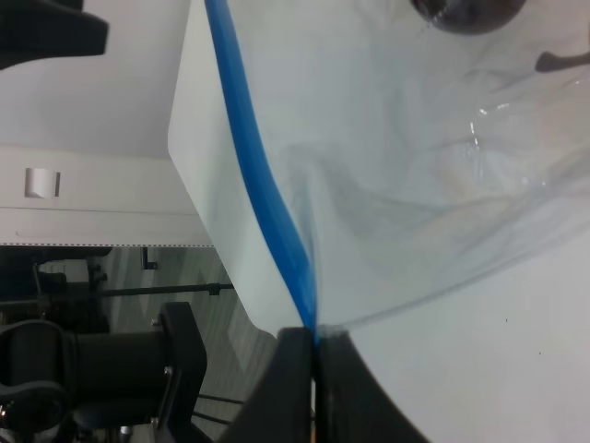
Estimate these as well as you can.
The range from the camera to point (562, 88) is 24.2 centimeters.
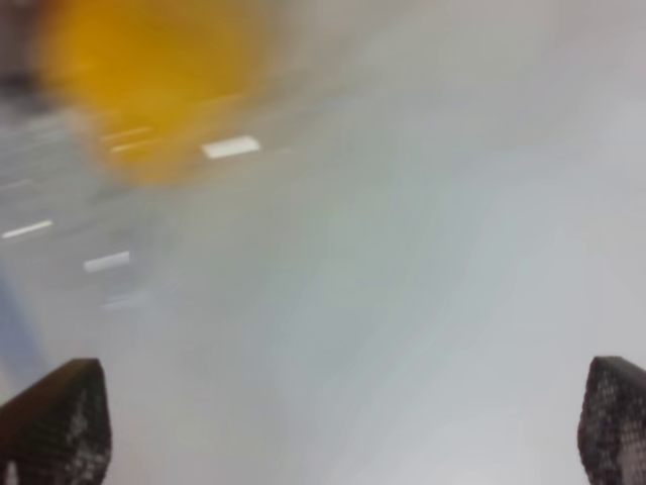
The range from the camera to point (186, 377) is 32.4 centimeters.
